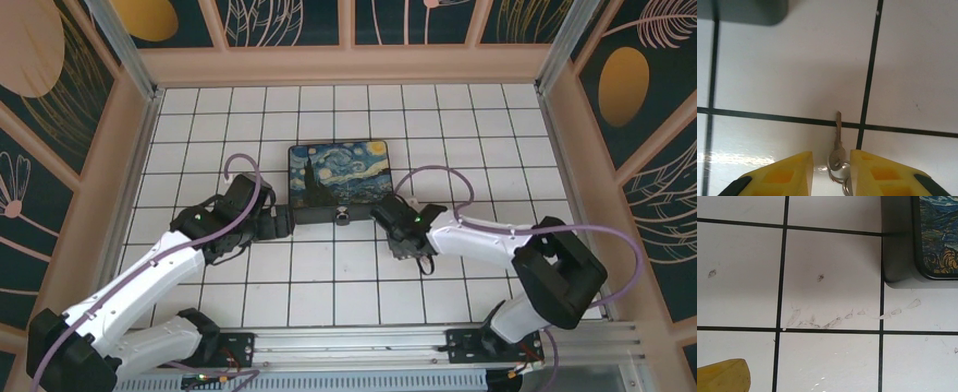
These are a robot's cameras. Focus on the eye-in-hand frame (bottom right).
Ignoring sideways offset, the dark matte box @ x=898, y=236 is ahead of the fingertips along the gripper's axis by 11.2 cm.
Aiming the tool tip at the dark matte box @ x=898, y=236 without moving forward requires 3.1 cm right and 3.0 cm up.
